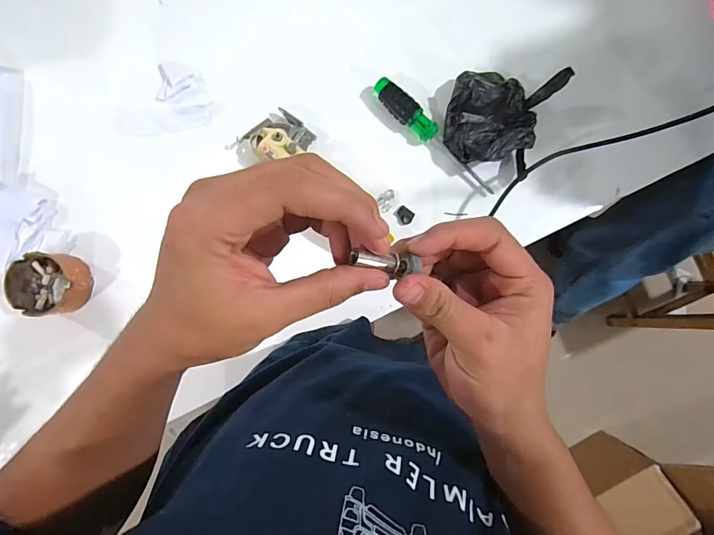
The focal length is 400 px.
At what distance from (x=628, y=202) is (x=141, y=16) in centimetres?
87.4

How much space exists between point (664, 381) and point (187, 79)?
5.638 ft

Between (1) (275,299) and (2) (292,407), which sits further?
(2) (292,407)

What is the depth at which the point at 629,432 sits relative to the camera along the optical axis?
4.709 feet

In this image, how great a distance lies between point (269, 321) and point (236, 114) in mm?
469

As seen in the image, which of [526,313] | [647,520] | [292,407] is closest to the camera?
[526,313]

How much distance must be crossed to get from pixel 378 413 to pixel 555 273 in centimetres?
85.8

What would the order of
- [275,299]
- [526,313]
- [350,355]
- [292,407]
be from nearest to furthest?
[275,299]
[526,313]
[292,407]
[350,355]

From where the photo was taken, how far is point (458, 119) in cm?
55.9

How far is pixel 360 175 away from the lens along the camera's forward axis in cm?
58.3

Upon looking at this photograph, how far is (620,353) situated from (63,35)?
5.554ft

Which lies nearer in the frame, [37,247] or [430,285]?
[430,285]

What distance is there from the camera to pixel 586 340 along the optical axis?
4.627ft

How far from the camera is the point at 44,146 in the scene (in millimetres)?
569

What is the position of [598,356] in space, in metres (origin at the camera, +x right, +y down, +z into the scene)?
(0.851, 0.314, 1.423)

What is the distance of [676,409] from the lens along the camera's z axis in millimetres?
1432

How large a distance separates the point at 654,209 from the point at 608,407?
3.297 ft

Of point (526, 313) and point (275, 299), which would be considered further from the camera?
point (526, 313)

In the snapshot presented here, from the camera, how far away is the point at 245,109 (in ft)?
1.896

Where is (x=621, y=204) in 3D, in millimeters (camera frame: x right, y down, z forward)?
(514, -121, 782)

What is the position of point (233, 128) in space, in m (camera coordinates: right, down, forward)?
(-0.178, -0.200, 0.580)

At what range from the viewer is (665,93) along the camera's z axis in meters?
0.582

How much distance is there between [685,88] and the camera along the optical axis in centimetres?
59.1
